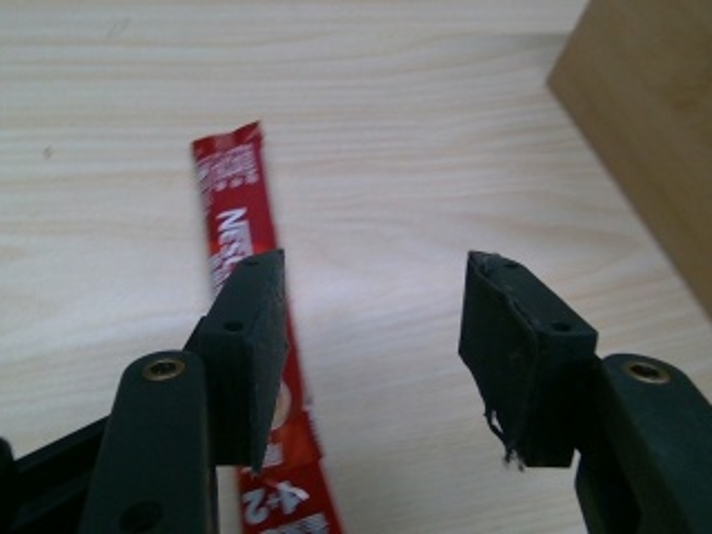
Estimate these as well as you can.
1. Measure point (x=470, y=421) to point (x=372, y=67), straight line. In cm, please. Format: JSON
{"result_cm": 16.2}
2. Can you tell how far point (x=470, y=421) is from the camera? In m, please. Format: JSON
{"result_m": 0.137}
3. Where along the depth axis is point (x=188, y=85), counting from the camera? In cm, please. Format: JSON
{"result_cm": 20.0}
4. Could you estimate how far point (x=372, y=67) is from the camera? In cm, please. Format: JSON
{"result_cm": 22.2}
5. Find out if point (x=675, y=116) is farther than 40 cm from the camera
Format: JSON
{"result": false}
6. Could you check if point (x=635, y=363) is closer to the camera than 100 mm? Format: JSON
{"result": true}
